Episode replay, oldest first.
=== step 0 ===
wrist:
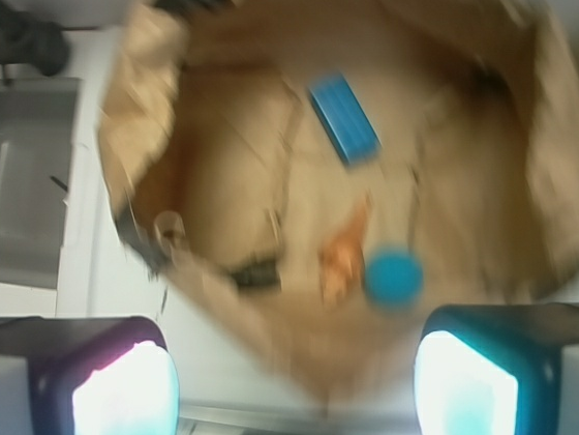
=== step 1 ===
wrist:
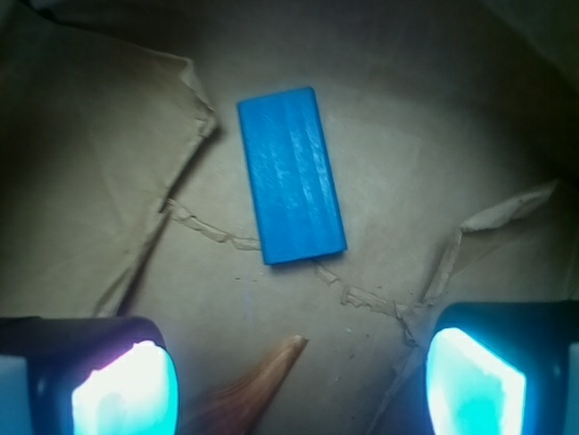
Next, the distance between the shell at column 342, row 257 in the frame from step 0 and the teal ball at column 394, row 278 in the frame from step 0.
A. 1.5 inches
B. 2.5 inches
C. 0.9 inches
A
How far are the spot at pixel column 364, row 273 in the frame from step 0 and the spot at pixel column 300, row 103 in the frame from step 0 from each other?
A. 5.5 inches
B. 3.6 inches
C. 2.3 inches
A
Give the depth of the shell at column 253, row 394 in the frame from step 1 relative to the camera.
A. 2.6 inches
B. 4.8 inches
B
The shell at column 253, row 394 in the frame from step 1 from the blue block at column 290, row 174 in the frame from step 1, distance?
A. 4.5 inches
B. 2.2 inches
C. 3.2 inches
C
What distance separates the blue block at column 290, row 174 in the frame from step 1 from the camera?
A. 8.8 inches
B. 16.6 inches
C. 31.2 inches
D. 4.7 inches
D
